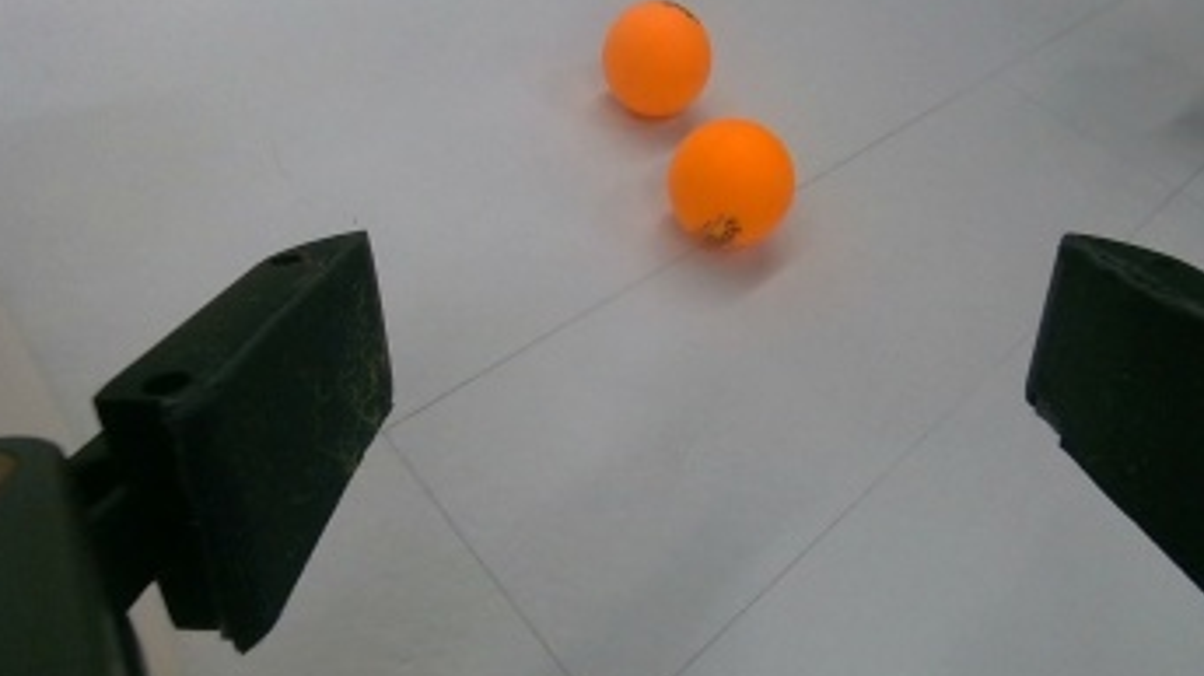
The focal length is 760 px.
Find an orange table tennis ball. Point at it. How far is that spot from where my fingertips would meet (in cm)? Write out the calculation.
Where the fingertips would meet: at (694, 303), depth ≈ 10.8 cm
Orange table tennis ball: at (659, 50), depth ≈ 26.2 cm
Ahead = object depth − fingertip depth = 26.2 − 10.8 = 15.4 cm
Right of the fingertips ≈ -0.5 cm
Down from the fingertips ≈ -9.4 cm
Total distance = √(ahead² + right² + down²) = √(15.4² + (-0.5)² + (-9.4)²) = 18.0 cm
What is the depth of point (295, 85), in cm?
27.2
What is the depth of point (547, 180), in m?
0.259
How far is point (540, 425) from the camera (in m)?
0.201
